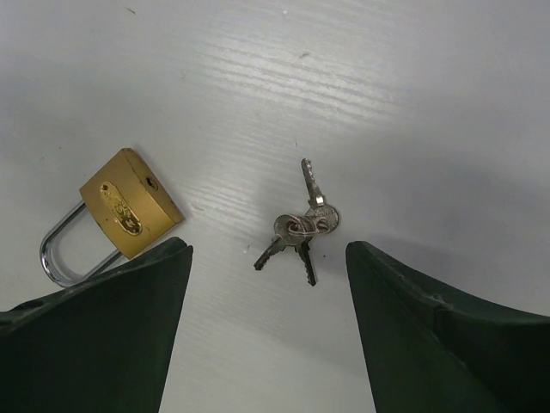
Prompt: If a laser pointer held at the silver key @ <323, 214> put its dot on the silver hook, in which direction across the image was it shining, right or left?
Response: Left

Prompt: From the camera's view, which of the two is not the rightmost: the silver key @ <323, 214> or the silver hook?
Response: The silver hook

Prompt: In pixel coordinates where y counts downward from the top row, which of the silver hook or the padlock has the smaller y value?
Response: The padlock

